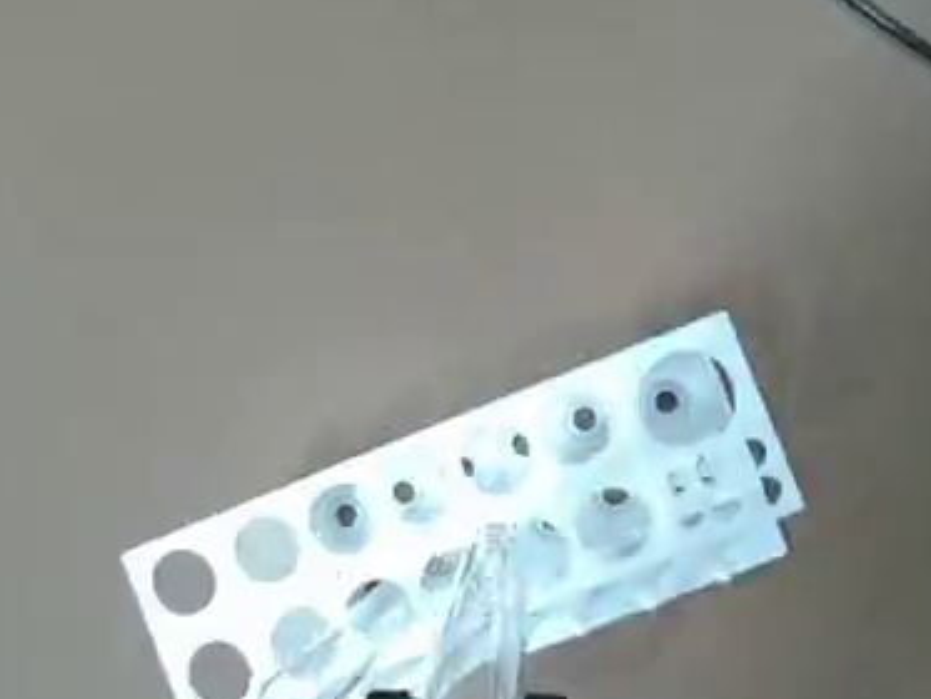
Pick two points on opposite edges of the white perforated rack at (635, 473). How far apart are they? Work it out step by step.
Real size ≈ 22.0 cm
Edges: (165, 668), (772, 425)
Apparent size = √((772 − 165)² + (668 − 425)²) = 654 px
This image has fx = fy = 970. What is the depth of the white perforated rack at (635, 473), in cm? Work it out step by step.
Distance from the camera = focal length × real size / apparent size = 970 × 22.0 / 654 = 32.6 cm
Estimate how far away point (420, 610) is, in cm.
32.1
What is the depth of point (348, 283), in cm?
41.7
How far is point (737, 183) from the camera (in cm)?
40.0
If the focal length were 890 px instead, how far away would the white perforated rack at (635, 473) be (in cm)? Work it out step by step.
Distance from the camera = focal length × real size / apparent size = 890 × 22.0 / 654 = 29.9 cm
